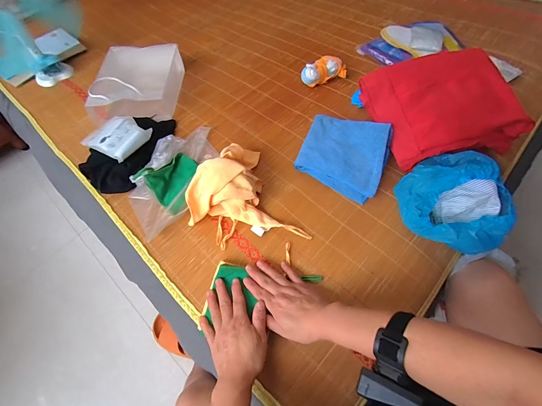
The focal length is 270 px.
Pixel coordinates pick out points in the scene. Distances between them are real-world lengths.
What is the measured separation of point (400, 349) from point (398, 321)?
0.032 m

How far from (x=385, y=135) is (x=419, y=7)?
0.840m

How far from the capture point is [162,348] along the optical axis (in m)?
0.898

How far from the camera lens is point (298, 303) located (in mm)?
431

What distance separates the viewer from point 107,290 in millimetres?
999

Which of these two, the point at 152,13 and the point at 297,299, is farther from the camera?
the point at 152,13

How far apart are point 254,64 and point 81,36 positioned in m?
0.670

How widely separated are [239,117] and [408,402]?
26.24 inches

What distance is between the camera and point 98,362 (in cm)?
92.9

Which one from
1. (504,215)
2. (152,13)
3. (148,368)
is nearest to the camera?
(504,215)

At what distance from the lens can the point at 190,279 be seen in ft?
1.691

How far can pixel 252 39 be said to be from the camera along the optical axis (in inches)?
38.14

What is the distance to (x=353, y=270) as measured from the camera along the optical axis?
495mm

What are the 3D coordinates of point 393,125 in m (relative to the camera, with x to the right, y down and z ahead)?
(0.252, -0.160, 0.563)

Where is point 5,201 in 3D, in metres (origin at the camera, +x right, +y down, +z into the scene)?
(-1.255, -0.007, 1.289)

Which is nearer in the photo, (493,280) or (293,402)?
(293,402)

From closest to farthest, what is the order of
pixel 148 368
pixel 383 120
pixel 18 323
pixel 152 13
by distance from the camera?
pixel 383 120 → pixel 148 368 → pixel 152 13 → pixel 18 323

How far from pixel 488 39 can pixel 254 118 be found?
2.579 ft

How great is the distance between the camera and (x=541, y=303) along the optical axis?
4.294 ft

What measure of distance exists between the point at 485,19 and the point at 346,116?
757mm

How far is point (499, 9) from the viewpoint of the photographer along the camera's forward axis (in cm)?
98.4

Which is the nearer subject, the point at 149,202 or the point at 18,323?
the point at 149,202

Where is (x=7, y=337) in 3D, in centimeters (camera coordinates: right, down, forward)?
(-119.2, 60.8, 123.3)
